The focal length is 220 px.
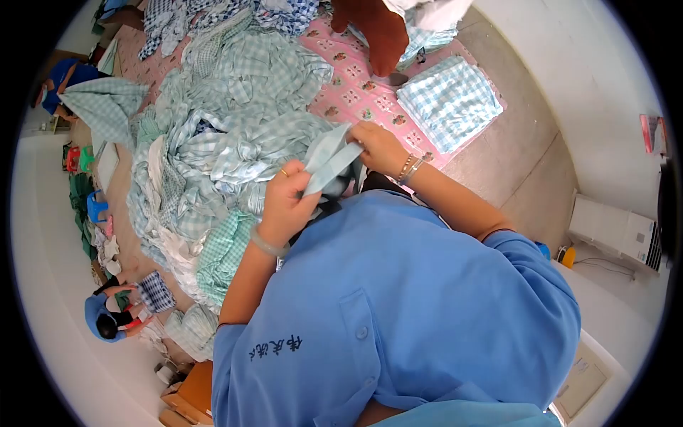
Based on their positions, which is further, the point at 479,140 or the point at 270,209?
the point at 479,140

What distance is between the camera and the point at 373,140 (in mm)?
346

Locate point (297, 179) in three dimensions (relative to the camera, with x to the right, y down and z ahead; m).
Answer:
(-0.059, -0.043, 0.271)

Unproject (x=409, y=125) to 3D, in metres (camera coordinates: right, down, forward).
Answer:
(0.411, -0.551, 1.245)

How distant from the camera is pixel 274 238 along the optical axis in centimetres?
28.7

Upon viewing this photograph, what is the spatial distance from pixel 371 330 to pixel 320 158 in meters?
0.240

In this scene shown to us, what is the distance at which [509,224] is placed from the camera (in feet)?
4.814

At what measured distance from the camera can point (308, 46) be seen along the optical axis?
1.141 meters

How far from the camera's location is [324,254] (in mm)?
261

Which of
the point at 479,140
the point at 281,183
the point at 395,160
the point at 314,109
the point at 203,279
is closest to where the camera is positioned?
the point at 281,183

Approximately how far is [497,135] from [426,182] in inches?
68.82

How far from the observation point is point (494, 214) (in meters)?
0.313

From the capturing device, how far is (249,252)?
296 mm

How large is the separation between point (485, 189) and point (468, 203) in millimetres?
1515

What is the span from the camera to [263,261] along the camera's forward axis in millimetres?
290

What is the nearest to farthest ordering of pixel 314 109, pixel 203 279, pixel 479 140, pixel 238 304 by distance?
pixel 238 304
pixel 203 279
pixel 314 109
pixel 479 140

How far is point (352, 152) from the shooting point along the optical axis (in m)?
0.349

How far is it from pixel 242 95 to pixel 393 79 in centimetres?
96.4

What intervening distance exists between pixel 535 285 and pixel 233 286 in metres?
0.390

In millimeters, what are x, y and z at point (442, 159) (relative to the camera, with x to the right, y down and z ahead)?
(624, -345, 1252)

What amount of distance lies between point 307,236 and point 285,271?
0.107m

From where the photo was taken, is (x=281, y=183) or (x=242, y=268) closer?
(x=281, y=183)
